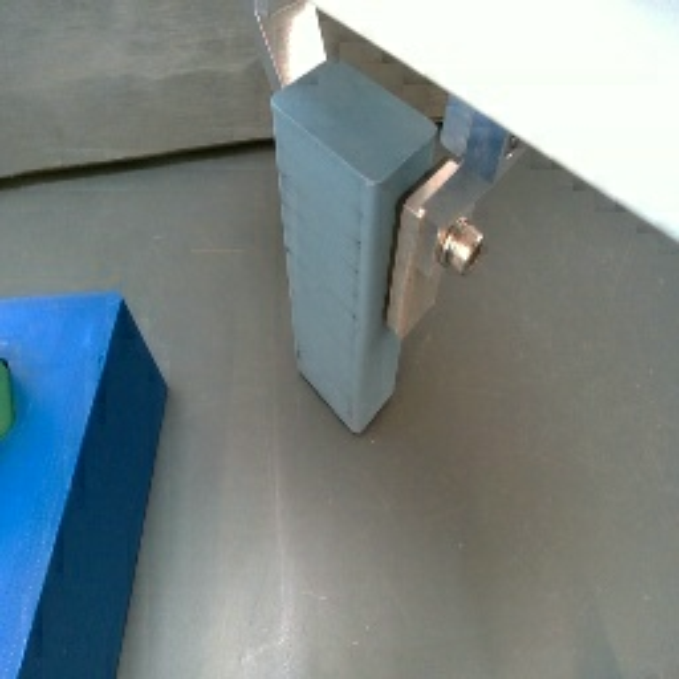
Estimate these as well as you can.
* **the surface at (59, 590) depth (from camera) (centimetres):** 11.7
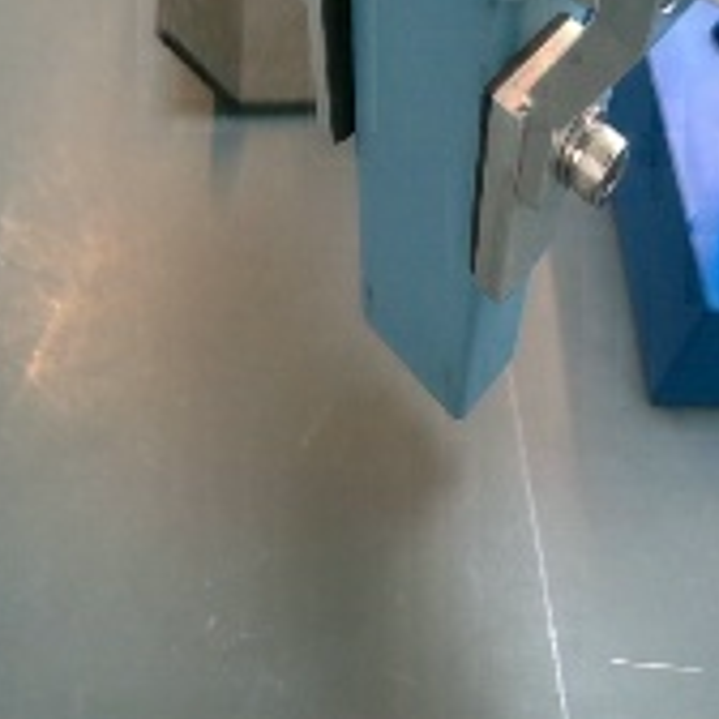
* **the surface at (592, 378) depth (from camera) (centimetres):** 24.6
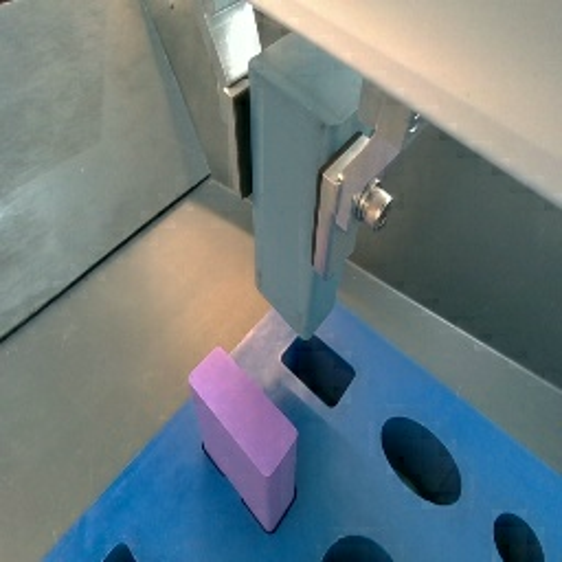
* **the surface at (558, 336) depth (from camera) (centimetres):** 26.4
